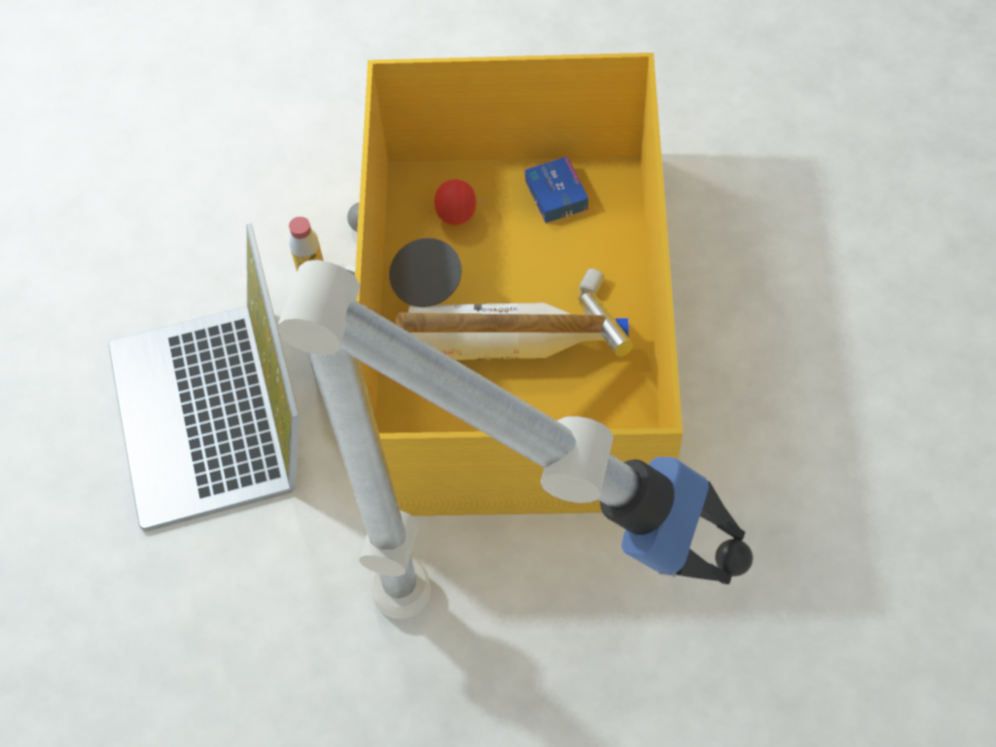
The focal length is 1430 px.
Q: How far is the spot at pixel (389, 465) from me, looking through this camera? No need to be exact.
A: approx. 6 ft
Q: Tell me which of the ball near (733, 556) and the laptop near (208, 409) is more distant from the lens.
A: the laptop
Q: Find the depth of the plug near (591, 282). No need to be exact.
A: approx. 7 ft
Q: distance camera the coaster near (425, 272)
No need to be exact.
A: approx. 6 ft
